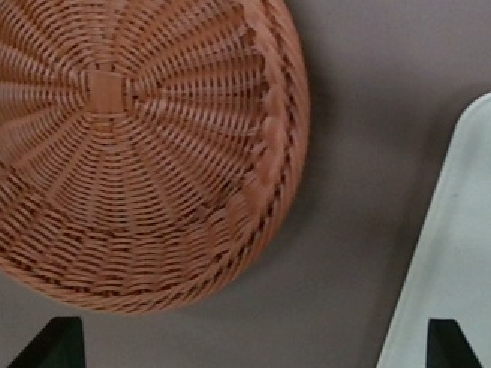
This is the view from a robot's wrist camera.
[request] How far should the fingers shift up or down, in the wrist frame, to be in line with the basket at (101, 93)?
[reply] 4.3 centimeters up.
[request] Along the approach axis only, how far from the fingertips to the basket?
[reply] 25.5 centimeters.
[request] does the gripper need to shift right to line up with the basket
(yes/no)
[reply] No.
